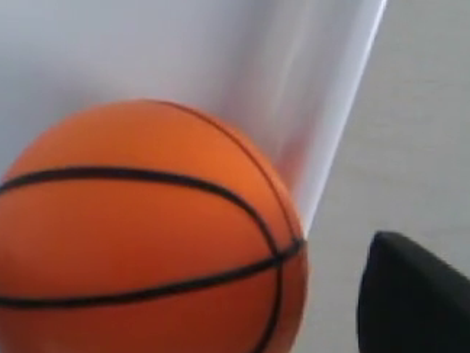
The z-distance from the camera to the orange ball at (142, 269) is 11cm.
